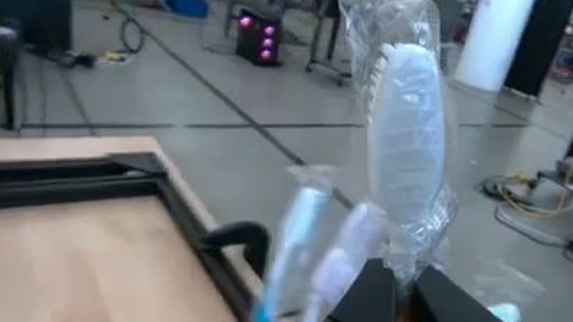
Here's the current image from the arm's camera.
Query: What's the 3D distance the spot at pixel (x=150, y=189) to the spot at pixel (x=130, y=252) (cm)?
Result: About 12.0 cm.
Query: Estimate depth: the spot at pixel (x=88, y=314). (Unit: cm)
Result: Roughly 40.7 cm from the viewpoint.
Query: What's the distance to the spot at pixel (x=402, y=65) from the camera position (cm)?
Result: Around 9.4 cm.
Query: Find the distance between the spot at pixel (x=331, y=43) and the camera. (Unit: cm)
Result: Depth: 538.3 cm.
